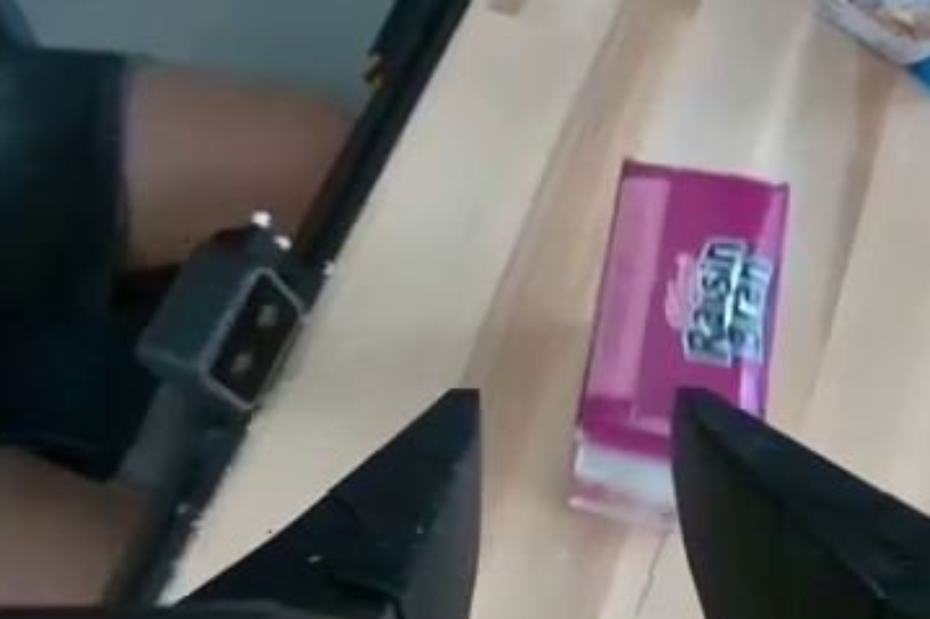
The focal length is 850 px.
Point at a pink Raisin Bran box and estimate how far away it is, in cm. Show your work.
Location: (690, 270)
Edges: (594, 337), (769, 362)
Span in the image = √((769 - 594)² + (362 - 337)²) = 177 px
True span ≈ 3.8 cm
Distance = focal length × true span / span in the image = 850 × 3.8 / 177 = 18.2 cm
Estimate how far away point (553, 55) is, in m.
0.367
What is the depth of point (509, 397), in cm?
30.8
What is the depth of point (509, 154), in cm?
34.8
